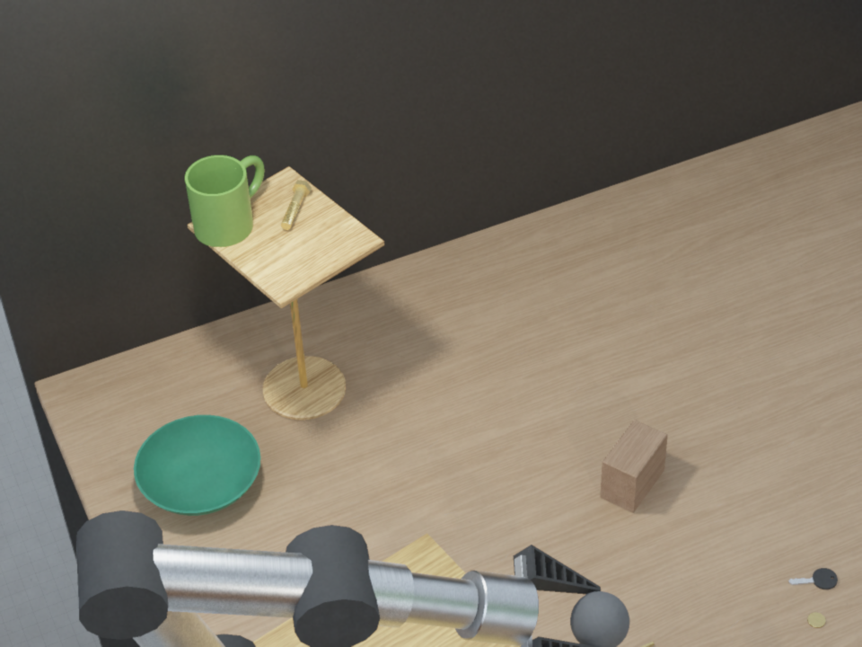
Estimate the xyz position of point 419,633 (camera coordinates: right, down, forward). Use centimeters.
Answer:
(-1.2, 33.8, 198.3)

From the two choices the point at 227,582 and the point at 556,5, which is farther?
the point at 556,5

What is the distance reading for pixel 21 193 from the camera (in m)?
2.057

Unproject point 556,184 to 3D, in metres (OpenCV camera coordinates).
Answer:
(0.168, -0.186, 2.427)

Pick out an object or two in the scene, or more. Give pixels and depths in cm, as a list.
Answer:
- coin (816, 620): 197.6 cm
- bowl (197, 465): 215.3 cm

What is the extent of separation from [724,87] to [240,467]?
2.767 feet

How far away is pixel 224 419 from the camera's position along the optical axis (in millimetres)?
2156

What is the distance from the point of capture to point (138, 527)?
5.287 feet

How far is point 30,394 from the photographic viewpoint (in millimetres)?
2272

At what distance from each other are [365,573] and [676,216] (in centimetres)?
95.0

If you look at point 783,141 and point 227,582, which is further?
point 783,141

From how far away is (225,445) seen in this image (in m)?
2.160

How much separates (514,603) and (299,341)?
1.856 ft

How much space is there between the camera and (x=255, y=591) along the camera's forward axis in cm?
161.7

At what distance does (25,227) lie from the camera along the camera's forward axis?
2.092m

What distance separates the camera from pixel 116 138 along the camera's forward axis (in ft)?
6.767

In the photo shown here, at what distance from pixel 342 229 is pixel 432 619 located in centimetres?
53.0

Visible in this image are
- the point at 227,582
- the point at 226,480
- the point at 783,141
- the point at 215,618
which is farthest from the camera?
the point at 783,141
